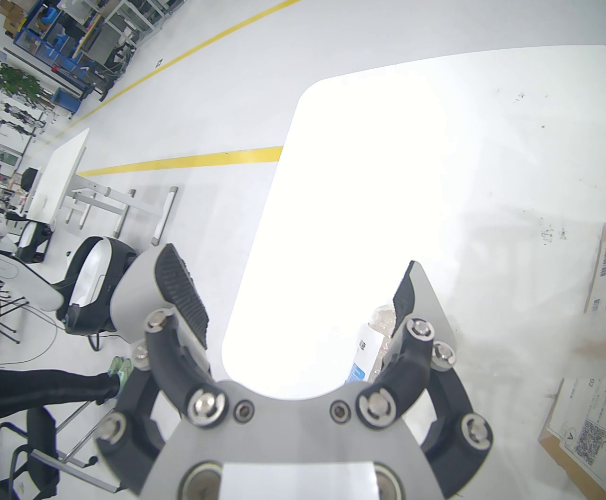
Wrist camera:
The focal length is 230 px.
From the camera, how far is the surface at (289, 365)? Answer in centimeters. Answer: Maybe 33.7 cm.
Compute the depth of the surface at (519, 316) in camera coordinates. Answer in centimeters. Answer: About 22.7 cm from the camera.
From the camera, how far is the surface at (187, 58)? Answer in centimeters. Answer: Maybe 227.2 cm.
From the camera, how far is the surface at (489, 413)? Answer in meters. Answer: It's roughly 0.219 m from the lens.
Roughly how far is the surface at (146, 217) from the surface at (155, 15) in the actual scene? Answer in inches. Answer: Roughly 143.5 in in a straight line.
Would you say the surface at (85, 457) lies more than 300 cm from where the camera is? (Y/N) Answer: N.
